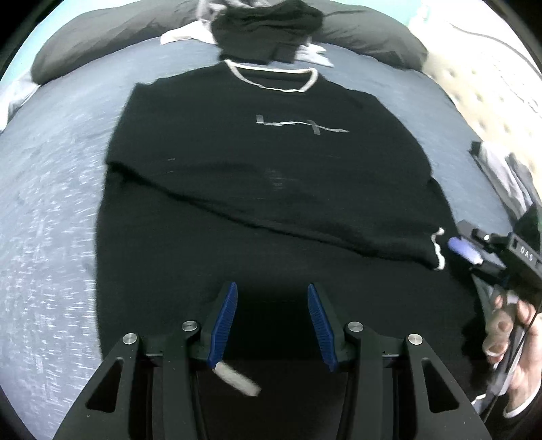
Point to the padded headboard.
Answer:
(474, 68)

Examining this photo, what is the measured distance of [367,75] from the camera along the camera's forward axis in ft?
1.52

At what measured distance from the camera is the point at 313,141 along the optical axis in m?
0.23

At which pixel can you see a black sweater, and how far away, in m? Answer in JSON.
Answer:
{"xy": [271, 162], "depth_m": 0.210}

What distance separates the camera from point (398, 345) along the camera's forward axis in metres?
0.07

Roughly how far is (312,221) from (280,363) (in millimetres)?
125

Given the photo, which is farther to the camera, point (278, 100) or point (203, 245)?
point (278, 100)

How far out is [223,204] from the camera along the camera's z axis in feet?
0.58

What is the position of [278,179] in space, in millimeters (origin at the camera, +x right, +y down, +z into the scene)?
(7, -52, 202)

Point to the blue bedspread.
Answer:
[50, 189]

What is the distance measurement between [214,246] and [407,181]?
0.820 ft

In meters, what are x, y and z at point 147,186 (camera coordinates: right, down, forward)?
(-0.117, -0.042, 0.168)

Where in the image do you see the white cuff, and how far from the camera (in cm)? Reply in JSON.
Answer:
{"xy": [438, 248], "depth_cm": 20.1}

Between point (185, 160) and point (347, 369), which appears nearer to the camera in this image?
point (347, 369)

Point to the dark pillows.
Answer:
[101,37]

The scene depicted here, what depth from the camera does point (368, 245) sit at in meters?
0.19

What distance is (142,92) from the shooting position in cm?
21.3

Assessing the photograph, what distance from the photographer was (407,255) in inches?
7.57

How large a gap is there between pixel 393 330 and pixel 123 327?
0.23 m

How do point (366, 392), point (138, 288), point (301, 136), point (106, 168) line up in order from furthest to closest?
1. point (301, 136)
2. point (106, 168)
3. point (138, 288)
4. point (366, 392)

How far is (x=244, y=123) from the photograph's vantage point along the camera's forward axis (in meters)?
0.23

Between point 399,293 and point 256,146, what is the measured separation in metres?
0.22
